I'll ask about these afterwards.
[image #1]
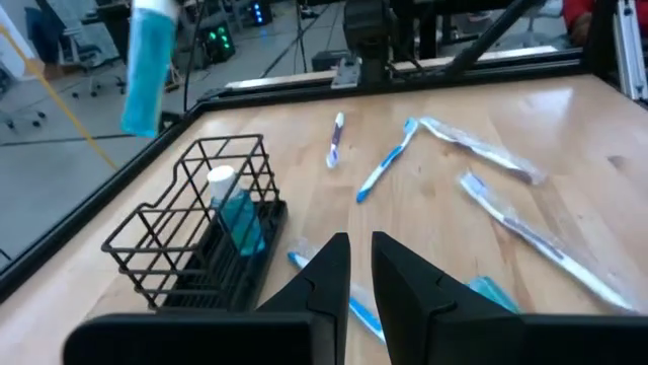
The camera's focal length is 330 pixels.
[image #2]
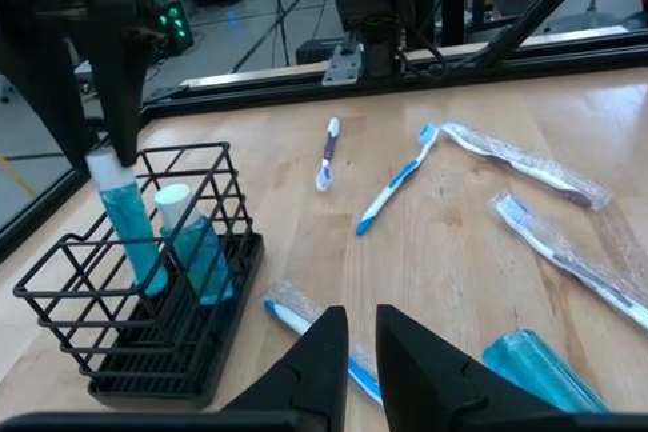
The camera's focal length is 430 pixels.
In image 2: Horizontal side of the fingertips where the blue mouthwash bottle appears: left
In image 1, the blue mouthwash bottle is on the left.
